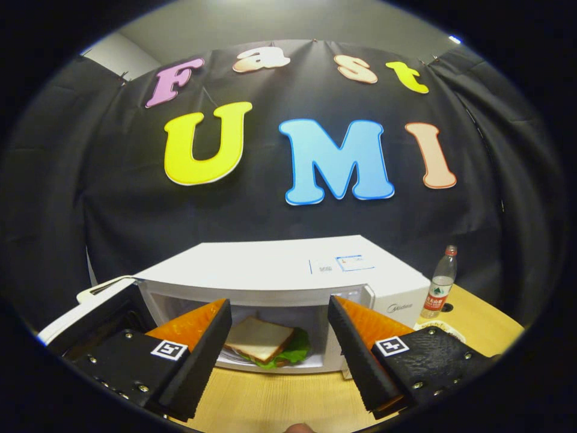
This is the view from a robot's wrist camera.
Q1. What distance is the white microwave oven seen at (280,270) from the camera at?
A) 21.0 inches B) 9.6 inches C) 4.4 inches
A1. B

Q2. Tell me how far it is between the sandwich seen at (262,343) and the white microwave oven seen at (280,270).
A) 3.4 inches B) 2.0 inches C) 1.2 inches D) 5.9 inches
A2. D

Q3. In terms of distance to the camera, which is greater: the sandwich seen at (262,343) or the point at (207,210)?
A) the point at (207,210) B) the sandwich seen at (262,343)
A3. A

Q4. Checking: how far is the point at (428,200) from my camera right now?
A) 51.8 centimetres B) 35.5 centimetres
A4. A

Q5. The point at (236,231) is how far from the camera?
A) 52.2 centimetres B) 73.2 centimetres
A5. A

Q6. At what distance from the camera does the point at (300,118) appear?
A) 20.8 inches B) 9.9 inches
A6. A

